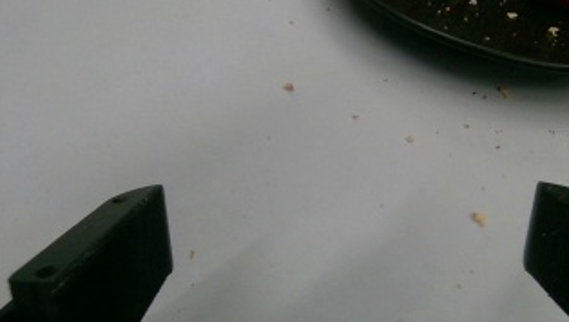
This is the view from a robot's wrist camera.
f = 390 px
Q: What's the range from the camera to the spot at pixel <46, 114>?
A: 6.4in.
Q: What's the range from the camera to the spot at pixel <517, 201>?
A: 5.5in.
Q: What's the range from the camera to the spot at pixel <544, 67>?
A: 6.0in.
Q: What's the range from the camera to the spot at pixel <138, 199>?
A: 3.3in.
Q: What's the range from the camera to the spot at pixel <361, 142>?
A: 6.1in.
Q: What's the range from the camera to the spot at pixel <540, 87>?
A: 6.9in.
